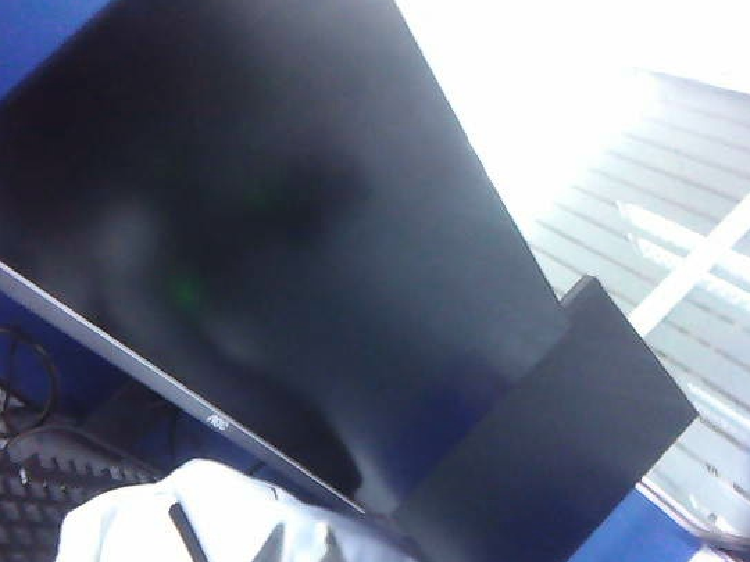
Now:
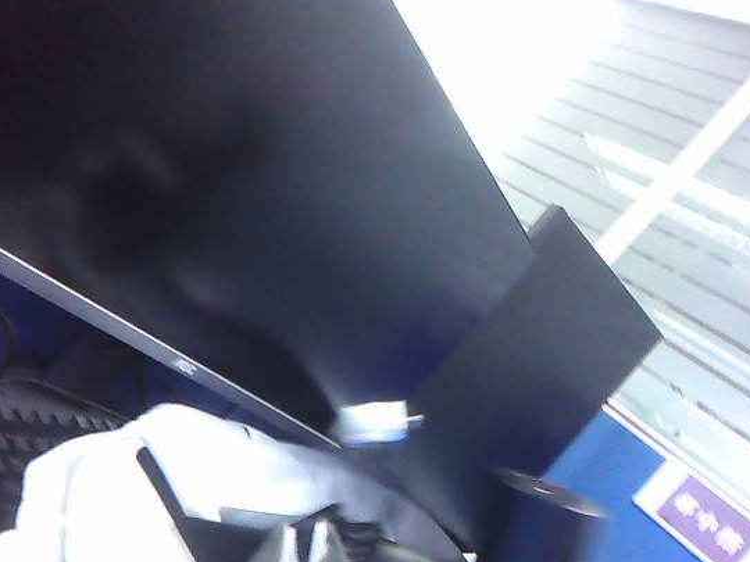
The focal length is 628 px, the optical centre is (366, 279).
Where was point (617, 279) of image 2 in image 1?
[651, 353]
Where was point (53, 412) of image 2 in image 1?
[88, 463]
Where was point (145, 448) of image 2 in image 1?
[177, 504]
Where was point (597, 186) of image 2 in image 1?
[631, 256]
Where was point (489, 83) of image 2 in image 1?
[523, 152]
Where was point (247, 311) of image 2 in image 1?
[281, 370]
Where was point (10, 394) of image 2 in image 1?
[48, 442]
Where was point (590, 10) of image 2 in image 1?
[625, 85]
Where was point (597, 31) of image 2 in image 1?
[632, 105]
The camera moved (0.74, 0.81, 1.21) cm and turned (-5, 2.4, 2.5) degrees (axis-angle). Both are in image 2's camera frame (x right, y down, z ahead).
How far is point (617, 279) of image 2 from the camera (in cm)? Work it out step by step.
Same point in image 1: (651, 353)
Lens distortion: small
With the camera's turn undone = (651, 353) rotated by (5, -2.4, -2.5) degrees = (620, 285)
Disparity in y = 285 − 279 = 6 px, too small to triangulate
Depth by eye ≈ 88.5 cm
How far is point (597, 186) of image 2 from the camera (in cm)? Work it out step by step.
Same point in image 1: (631, 256)
Lens distortion: small
With the camera's turn undone = (631, 256) rotated by (5, -2.4, -2.5) degrees = (600, 191)
Disparity in y = 191 − 186 = 5 px, too small to triangulate
Depth by eye ≈ 133.5 cm
